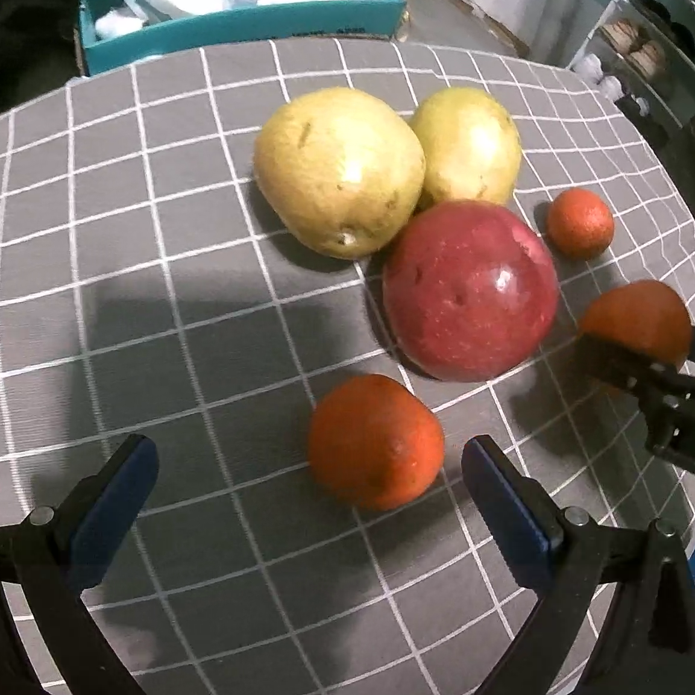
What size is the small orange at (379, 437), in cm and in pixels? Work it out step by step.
Actual size: about 4.0 cm
Edges: (331, 493), (415, 397)
Size in the image = sqrt((415 - 331)^2 + (493 - 397)^2) = 128 px
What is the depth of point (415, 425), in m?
0.105
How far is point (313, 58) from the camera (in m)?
0.176
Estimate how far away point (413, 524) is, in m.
0.129
